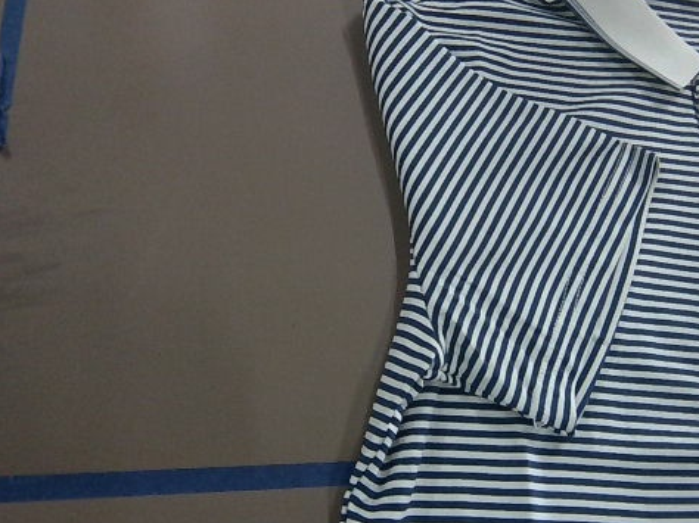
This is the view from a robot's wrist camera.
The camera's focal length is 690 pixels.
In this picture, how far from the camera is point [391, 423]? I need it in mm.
Estimated at 297 millimeters.
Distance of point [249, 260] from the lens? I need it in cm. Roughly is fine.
I'd say 32 centimeters.
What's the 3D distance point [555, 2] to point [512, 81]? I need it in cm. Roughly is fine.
My estimate is 6 centimeters.
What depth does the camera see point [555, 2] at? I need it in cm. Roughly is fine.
I'd estimate 40 centimeters.
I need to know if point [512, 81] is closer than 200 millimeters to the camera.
no
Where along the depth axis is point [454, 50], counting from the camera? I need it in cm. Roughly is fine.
38 centimeters.
